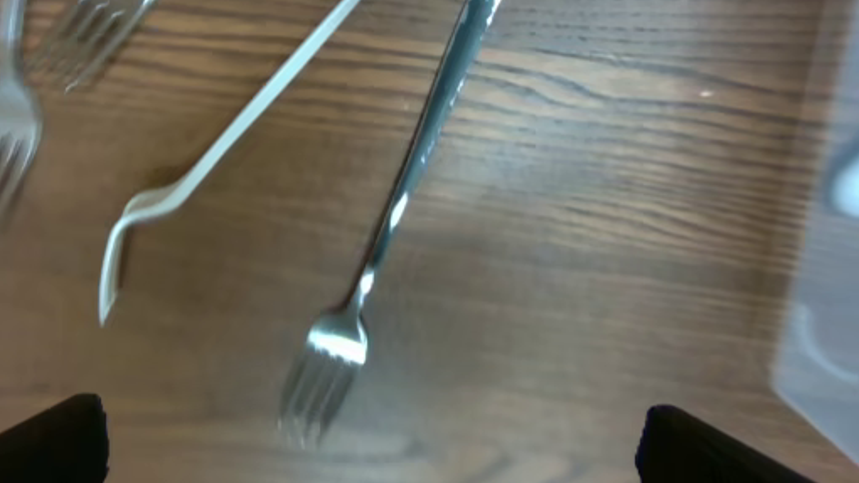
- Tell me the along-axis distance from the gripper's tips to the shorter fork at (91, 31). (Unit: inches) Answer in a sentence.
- Only counting the approach direction, the shorter fork at (91, 31) is forward of the fingertip plane by 5.9 inches.
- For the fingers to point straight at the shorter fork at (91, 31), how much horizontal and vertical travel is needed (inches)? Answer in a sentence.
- In the plane normal to the approach direction, the tool must move to align with the shorter fork at (91, 31) by 4.3 inches left and 1.9 inches up.
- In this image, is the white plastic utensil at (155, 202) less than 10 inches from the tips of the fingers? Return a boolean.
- true
